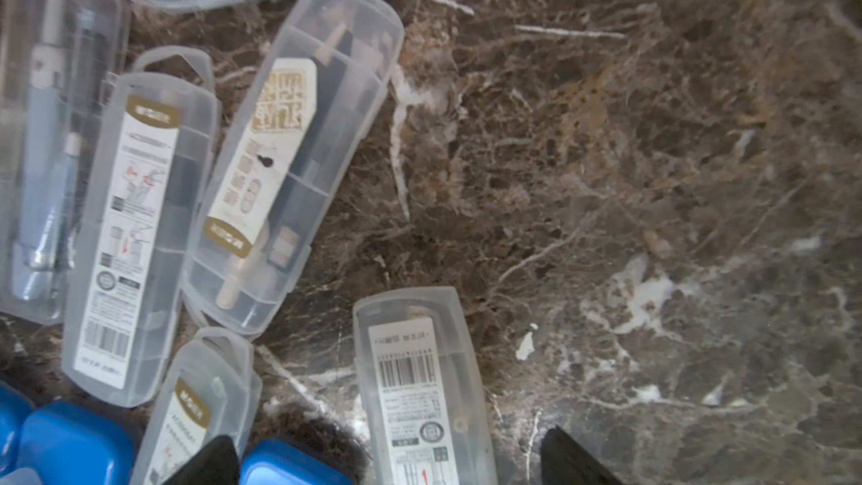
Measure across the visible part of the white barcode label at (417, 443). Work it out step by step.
Real size ≈ 2.5 cm
Opposite edges: (387, 448), (451, 438)
Apparent size = √((451 - 387)² + (448 - 438)²) = 65 px
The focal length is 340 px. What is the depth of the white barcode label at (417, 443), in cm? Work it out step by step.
Depth = focal length · real size / apparent size = 340 · 2.5 / 65 = 13.1 cm
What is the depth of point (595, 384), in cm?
13.2
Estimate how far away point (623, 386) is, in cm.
13.1
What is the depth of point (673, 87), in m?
0.12
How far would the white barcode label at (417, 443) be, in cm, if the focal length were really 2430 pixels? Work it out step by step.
Depth = focal length · real size / apparent size = 2430 · 2.5 / 65 = 93.5 cm
